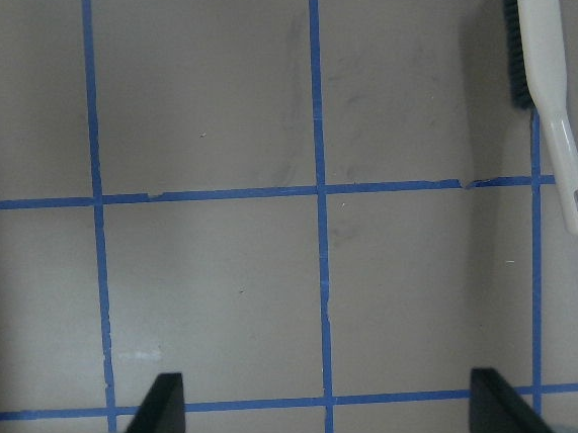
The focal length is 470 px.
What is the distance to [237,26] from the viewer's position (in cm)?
49.9

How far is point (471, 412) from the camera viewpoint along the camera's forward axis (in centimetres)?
14.7

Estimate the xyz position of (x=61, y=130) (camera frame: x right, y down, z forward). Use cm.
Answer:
(-24.5, -9.3, 50.4)

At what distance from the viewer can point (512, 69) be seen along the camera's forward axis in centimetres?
50.8

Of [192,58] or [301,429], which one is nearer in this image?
[192,58]

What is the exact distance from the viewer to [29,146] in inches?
19.89

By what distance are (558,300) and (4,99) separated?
2.121 ft

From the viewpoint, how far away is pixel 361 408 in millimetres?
532

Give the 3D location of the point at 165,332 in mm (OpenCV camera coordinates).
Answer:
(-137, 129, 523)

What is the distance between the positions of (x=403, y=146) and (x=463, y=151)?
6.6 cm

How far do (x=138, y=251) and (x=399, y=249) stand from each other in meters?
0.29

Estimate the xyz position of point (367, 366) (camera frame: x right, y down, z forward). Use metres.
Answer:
(0.089, 0.169, 0.529)

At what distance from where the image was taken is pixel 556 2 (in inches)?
18.09

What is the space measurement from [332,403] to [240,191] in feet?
0.85

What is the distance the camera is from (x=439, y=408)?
0.53 meters

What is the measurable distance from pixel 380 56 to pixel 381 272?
0.23 m

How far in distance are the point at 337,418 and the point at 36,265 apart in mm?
375

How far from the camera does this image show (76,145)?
1.659 feet

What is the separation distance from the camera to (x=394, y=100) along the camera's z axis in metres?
0.51
